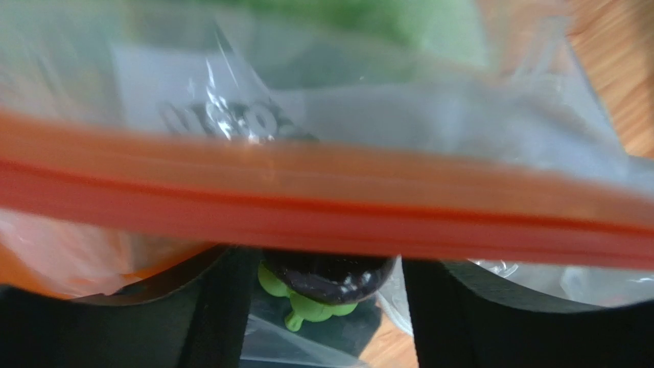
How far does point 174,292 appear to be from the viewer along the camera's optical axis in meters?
0.07

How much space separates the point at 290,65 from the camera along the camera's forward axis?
0.18m

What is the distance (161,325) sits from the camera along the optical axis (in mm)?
63

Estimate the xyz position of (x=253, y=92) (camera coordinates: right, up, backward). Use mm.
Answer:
(-44, 53, -187)

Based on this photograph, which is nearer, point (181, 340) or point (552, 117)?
point (181, 340)

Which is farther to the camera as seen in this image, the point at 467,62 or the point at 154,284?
the point at 467,62

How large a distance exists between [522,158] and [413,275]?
0.21 meters

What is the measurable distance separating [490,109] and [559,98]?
0.223 feet

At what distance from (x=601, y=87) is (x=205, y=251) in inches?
12.68

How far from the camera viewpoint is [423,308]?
0.11m

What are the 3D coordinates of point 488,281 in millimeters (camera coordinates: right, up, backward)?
(41, -24, -86)

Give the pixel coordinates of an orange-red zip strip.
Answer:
(330,203)

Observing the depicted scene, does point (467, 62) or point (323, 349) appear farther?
point (323, 349)

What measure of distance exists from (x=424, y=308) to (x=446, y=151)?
0.16 metres

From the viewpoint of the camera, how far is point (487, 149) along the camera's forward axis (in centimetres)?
25.8

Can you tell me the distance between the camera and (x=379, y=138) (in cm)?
22.2

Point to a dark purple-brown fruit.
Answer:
(330, 276)

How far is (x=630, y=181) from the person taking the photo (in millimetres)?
339

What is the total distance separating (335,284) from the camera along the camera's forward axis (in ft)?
0.34
